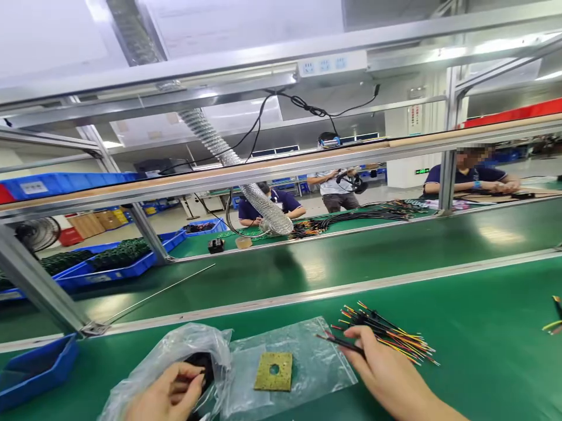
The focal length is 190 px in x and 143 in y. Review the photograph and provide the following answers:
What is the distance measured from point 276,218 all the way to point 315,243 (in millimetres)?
312

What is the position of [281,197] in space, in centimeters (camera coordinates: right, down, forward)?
(0.9, -13.9, 146.0)

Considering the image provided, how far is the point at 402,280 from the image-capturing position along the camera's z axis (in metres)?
0.524

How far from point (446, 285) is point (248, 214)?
4.078 ft

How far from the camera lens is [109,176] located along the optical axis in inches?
21.98

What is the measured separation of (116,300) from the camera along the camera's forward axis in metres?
0.702

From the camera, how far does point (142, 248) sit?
43.40 inches

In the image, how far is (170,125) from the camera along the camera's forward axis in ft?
2.576

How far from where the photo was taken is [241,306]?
1.795 ft

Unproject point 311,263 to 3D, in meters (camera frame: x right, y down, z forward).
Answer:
(0.137, 0.314, 0.820)

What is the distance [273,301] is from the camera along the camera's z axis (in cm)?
55.0

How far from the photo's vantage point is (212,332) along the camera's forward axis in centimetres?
35.7

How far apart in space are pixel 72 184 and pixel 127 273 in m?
0.666

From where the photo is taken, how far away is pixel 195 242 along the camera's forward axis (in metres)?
1.263

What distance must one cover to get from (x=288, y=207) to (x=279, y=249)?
0.618m

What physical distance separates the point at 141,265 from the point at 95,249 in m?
0.744

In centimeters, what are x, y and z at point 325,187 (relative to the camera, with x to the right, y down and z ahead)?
(45.5, -31.1, 190.5)
